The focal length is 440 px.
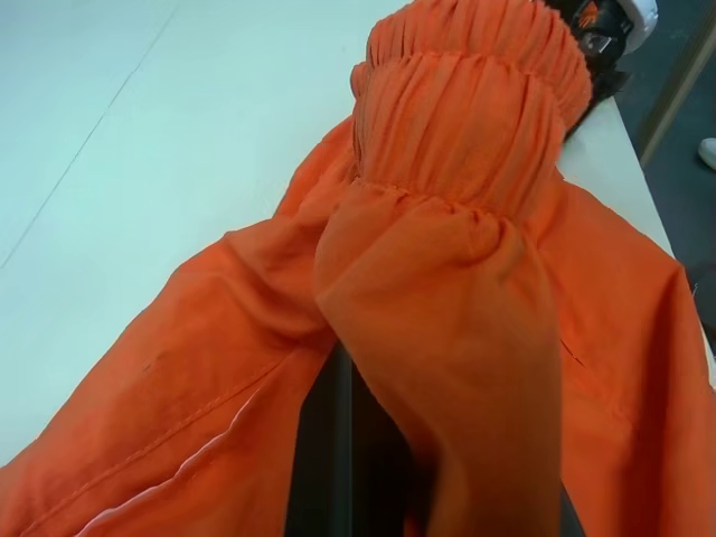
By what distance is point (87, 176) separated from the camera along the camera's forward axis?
0.965 feet

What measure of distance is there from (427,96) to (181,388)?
8.0cm

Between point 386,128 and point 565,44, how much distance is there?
0.105ft

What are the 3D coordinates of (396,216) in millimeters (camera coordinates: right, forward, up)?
(6, 64, 8)

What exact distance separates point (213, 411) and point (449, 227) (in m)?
0.072

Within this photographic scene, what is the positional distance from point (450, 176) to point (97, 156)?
1.043 ft

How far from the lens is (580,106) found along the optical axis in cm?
7.6

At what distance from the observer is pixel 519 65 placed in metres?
0.068

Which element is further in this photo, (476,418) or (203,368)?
(203,368)

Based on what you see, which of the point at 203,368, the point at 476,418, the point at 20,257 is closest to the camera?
the point at 476,418

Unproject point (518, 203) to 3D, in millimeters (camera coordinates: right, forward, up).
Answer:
(24, 67, 10)

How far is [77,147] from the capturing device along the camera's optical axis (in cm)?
31.3

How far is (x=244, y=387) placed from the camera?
4.03 inches

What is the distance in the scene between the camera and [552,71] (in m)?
0.070

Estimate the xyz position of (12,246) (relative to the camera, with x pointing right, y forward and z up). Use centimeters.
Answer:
(-20.6, 26.0, 1.4)

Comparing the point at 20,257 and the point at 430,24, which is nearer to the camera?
the point at 430,24

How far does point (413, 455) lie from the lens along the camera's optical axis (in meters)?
0.064

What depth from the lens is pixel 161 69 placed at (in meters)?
0.359

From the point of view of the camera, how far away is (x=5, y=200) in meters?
0.287

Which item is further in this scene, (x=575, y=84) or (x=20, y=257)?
(x=20, y=257)

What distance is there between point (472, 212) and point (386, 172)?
1.4cm

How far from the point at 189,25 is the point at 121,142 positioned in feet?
0.514

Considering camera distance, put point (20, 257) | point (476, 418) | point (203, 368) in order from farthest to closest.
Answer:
point (20, 257) > point (203, 368) > point (476, 418)
